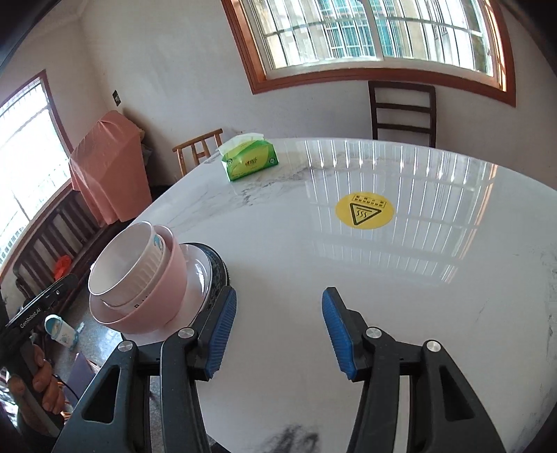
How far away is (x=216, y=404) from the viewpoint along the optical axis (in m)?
0.174

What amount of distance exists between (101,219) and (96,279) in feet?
8.130

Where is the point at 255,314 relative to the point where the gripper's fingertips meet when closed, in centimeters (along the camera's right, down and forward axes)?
(-2.9, 5.8, 12.2)

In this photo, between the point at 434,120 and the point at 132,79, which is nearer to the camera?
the point at 434,120

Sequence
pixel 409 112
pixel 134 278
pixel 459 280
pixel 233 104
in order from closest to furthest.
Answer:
1. pixel 134 278
2. pixel 459 280
3. pixel 409 112
4. pixel 233 104

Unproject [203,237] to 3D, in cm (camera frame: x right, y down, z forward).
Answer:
(-14.1, 0.2, 39.2)

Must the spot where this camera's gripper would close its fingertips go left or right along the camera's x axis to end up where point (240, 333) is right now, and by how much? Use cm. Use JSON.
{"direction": "left", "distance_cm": 4.6}

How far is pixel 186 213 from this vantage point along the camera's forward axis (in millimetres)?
483

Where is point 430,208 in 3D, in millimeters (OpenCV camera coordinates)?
(260, -49, 297)

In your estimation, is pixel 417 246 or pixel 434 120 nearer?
pixel 417 246

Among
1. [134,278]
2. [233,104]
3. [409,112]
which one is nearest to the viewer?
[134,278]

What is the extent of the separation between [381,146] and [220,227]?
17.97 inches

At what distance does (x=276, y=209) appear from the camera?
39.5 cm

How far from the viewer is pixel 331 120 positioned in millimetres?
1033

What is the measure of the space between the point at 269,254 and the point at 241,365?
0.538 feet

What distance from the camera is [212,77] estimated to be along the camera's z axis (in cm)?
112.0

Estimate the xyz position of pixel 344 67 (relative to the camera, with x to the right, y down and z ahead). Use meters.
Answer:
(0.342, -0.864, 0.803)

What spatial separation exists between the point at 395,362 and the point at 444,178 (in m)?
0.453

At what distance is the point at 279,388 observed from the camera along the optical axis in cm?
17.9

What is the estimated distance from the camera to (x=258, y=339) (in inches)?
8.88

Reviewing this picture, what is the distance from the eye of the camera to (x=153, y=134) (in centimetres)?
179.6

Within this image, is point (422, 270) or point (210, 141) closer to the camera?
point (422, 270)

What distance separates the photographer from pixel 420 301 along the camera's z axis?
20.1 cm

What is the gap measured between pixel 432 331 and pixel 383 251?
12.9 centimetres

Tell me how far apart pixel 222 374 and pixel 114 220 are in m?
2.364

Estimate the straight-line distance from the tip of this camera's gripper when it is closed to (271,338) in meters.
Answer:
0.123

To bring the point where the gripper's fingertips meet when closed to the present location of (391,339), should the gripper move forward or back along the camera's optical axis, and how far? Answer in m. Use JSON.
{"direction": "back", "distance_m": 0.059}
